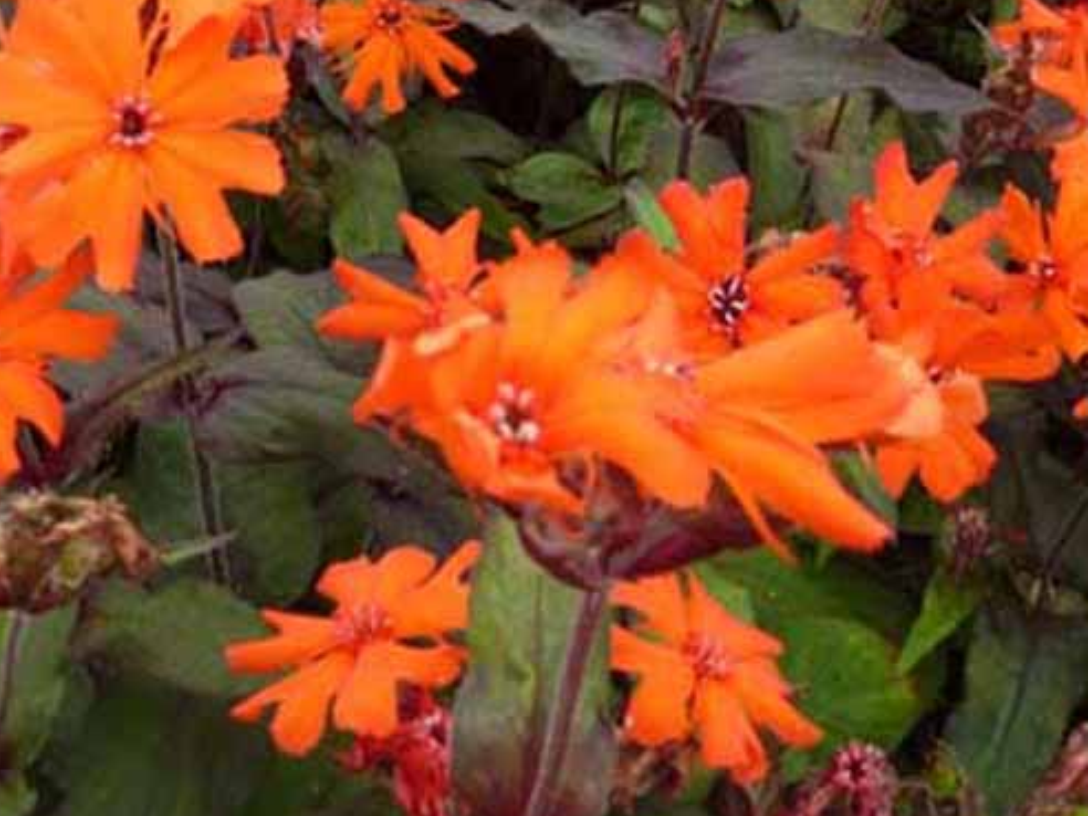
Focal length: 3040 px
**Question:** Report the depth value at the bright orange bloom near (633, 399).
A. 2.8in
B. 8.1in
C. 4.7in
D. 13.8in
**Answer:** D.

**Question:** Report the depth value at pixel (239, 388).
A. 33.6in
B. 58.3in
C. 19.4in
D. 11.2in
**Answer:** C.

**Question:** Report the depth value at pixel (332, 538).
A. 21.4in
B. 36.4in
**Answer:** A.

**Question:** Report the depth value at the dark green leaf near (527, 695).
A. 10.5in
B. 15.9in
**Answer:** B.

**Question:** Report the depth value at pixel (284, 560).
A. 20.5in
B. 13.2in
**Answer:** A.

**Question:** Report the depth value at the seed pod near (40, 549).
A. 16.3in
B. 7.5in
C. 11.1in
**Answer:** A.

